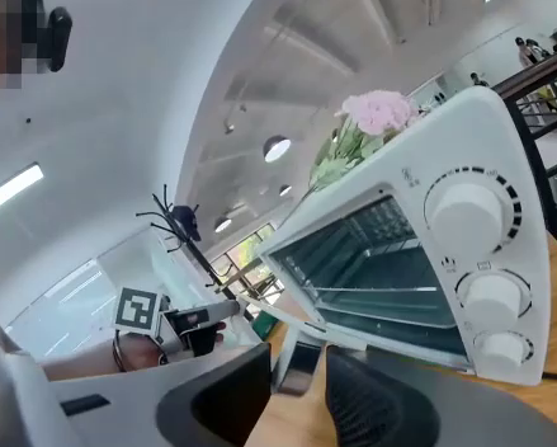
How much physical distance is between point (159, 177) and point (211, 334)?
8.491ft

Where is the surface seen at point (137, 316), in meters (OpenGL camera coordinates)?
(-0.206, -0.124, -0.225)

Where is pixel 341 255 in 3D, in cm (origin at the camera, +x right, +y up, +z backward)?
(15.7, -7.8, -45.4)

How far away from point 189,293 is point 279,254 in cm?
289.1

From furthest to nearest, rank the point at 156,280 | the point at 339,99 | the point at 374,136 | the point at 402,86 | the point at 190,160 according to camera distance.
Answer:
1. the point at 339,99
2. the point at 402,86
3. the point at 156,280
4. the point at 190,160
5. the point at 374,136

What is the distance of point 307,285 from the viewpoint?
0.403m

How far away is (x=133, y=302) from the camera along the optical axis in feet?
0.765

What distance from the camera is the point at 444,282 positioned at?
0.104 metres

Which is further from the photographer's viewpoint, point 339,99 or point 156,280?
point 339,99

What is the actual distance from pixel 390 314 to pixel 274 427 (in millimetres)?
300

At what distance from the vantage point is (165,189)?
1.146m

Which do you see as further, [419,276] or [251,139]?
[251,139]

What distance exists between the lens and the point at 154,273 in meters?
2.601

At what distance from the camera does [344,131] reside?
0.873 ft

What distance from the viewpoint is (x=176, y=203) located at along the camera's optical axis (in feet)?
7.754

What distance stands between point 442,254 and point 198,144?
197.3 centimetres

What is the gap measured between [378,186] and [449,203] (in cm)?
4.6

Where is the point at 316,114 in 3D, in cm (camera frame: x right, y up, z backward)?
(115.6, 357.0, -590.6)

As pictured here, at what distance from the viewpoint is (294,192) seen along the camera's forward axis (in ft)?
24.966

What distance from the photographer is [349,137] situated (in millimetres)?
259

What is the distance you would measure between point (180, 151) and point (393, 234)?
1919 mm

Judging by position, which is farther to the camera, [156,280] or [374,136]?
[156,280]

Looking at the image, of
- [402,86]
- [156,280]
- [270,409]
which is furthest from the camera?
[402,86]
